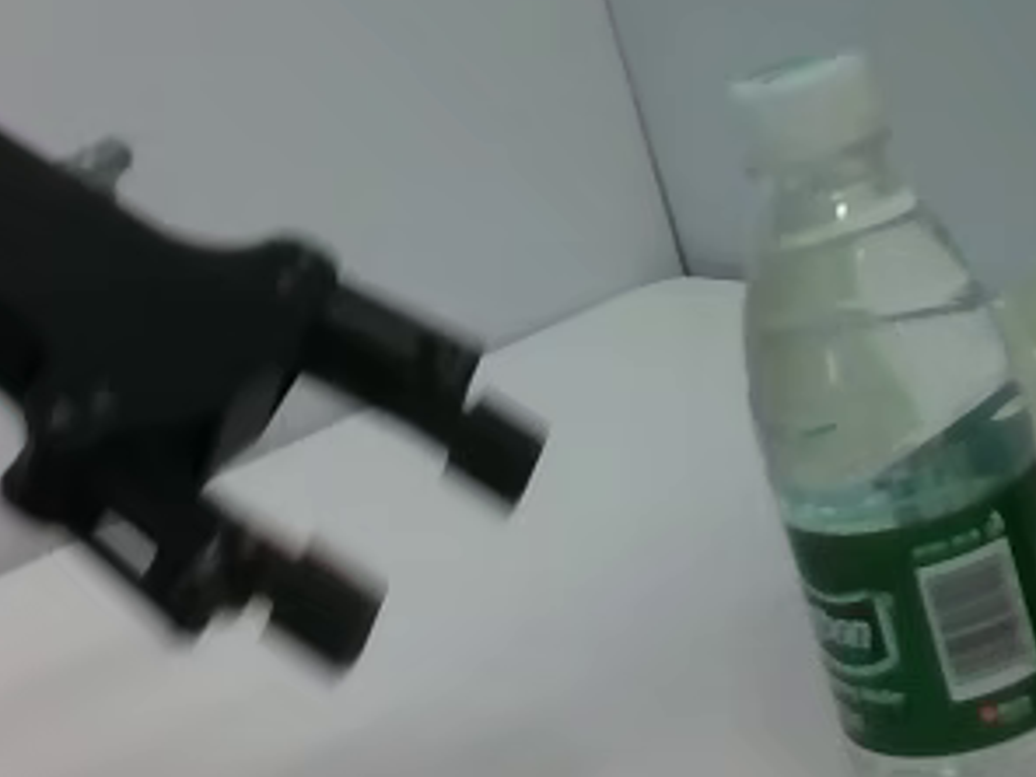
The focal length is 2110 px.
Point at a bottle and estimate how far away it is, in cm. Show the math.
Position in the image: (890, 411)
Opposite edges: (777, 494), (1031, 427)
Apparent span = sqrt((1031 - 777)^2 + (494 - 427)^2) = 263 px
Real span: about 5.8 cm
Distance = focal length * real span / apparent span = 2110 * 5.8 / 263 = 46.5 cm
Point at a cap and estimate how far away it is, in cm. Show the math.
Position in the image: (806, 110)
Opposite edges: (751, 129), (874, 88)
Apparent span = sqrt((874 - 751)^2 + (129 - 88)^2) = 130 px
Real span: about 2.8 cm
Distance = focal length * real span / apparent span = 2110 * 2.8 / 130 = 45.4 cm
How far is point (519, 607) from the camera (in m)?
0.694
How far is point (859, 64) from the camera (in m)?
0.458
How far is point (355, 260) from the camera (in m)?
0.987
